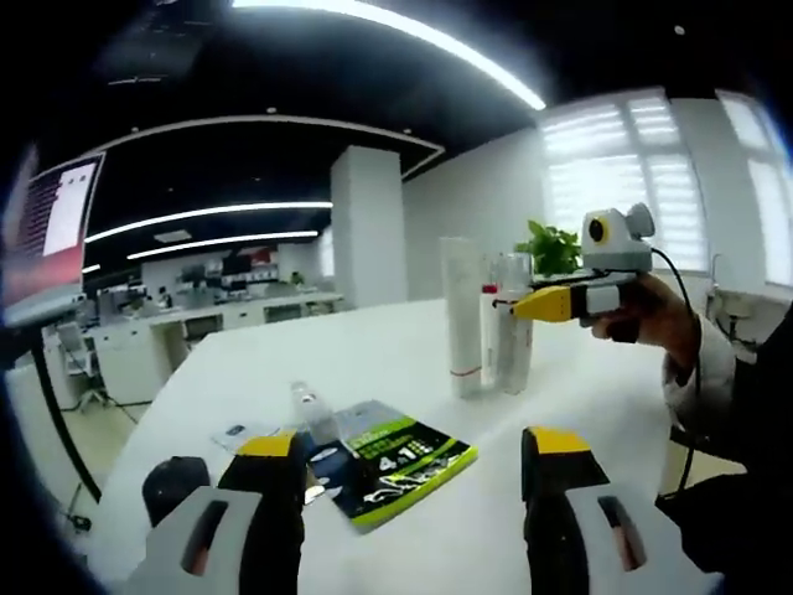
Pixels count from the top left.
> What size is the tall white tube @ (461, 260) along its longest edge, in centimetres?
18.1
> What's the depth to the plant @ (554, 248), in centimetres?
93.8
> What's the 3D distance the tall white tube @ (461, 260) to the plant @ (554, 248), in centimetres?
87.9
